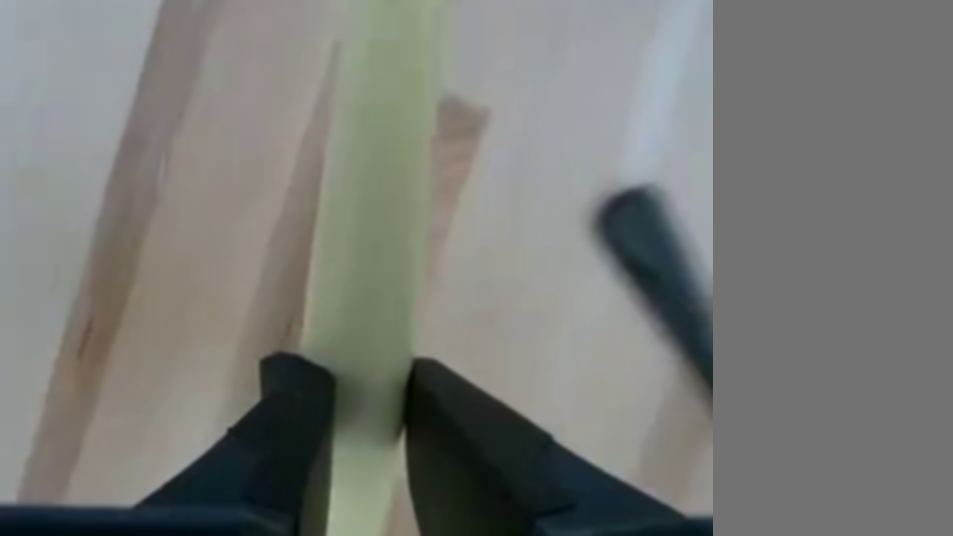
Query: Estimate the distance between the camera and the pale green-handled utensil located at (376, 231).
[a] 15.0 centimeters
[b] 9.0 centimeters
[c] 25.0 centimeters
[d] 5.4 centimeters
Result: [b] 9.0 centimeters
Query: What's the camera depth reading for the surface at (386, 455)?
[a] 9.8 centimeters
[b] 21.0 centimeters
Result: [a] 9.8 centimeters
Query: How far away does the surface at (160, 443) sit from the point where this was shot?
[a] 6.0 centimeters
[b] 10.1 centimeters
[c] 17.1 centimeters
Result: [c] 17.1 centimeters
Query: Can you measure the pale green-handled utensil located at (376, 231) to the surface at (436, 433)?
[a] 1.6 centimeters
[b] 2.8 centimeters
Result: [b] 2.8 centimeters
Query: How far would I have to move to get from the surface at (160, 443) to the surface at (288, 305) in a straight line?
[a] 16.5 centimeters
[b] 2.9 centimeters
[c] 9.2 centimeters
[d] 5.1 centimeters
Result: [d] 5.1 centimeters
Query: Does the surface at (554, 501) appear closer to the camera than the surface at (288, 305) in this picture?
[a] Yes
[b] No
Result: [a] Yes
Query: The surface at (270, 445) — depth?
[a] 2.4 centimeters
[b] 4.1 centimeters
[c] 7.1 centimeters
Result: [c] 7.1 centimeters
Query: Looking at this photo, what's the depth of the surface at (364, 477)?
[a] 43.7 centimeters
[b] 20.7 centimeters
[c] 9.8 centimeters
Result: [c] 9.8 centimeters
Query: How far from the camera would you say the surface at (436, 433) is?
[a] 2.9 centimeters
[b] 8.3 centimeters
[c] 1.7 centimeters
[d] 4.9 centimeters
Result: [b] 8.3 centimeters
